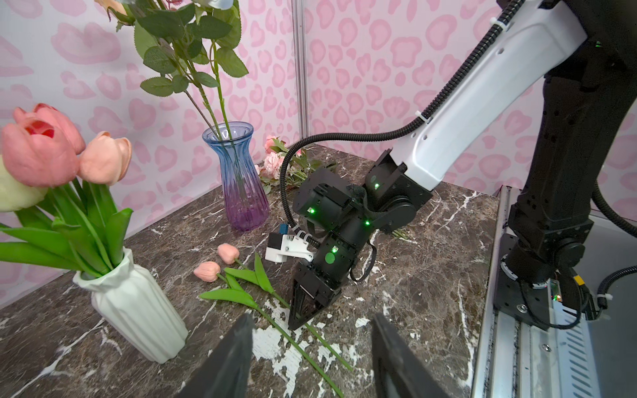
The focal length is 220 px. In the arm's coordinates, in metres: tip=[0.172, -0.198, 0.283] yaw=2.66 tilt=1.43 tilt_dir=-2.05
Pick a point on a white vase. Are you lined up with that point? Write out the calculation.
White vase: pixel (129, 299)
Where the gripper would land, going straight down: below the picture
Offset right in the picture ≈ -0.214 m
Offset up in the picture ≈ 0.098 m
Picture right, in the arm's axes = (cos(yaw), sin(yaw)) = (cos(2.66), sin(2.66)) = (-0.886, 0.463)
Picture up, in the arm's axes = (-sin(yaw), cos(yaw)) = (-0.463, -0.886)
Move = offset right * picture right + offset up * picture up = -0.214 * (-0.886, 0.463) + 0.098 * (-0.463, -0.886) = (0.144, -0.186) m
Goal = tip + move = (0.172, -0.198) + (0.144, -0.186) = (0.316, -0.384) m
Distance to move = sqrt(0.144^2 + (-0.186)^2) = 0.235 m
Lined up (within 0.02 m)? 0.235 >= 0.02, so no
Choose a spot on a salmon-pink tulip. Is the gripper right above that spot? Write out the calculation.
Salmon-pink tulip: pixel (49, 112)
Where the gripper would land, going straight down: below the picture
Offset right in the picture ≈ -0.220 m
Offset up in the picture ≈ 0.144 m
Picture right, in the arm's axes = (cos(yaw), sin(yaw)) = (cos(2.66), sin(2.66)) = (-0.886, 0.463)
Picture up, in the arm's axes = (-sin(yaw), cos(yaw)) = (-0.463, -0.886)
Move = offset right * picture right + offset up * picture up = -0.220 * (-0.886, 0.463) + 0.144 * (-0.463, -0.886) = (0.128, -0.229) m
Goal = tip + move = (0.172, -0.198) + (0.128, -0.229) = (0.300, -0.427) m
Distance to move = sqrt(0.128^2 + (-0.229)^2) = 0.262 m
Lined up (within 0.02 m)? 0.262 >= 0.02, so no
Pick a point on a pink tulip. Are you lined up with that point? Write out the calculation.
Pink tulip: pixel (105, 159)
Where the gripper would land, going straight down: below the picture
Offset right in the picture ≈ -0.173 m
Offset up in the picture ≈ 0.121 m
Picture right, in the arm's axes = (cos(yaw), sin(yaw)) = (cos(2.66), sin(2.66)) = (-0.886, 0.463)
Picture up, in the arm's axes = (-sin(yaw), cos(yaw)) = (-0.463, -0.886)
Move = offset right * picture right + offset up * picture up = -0.173 * (-0.886, 0.463) + 0.121 * (-0.463, -0.886) = (0.097, -0.187) m
Goal = tip + move = (0.172, -0.198) + (0.097, -0.187) = (0.269, -0.385) m
Distance to move = sqrt(0.097^2 + (-0.187)^2) = 0.211 m
Lined up (within 0.02 m)? 0.211 >= 0.02, so no
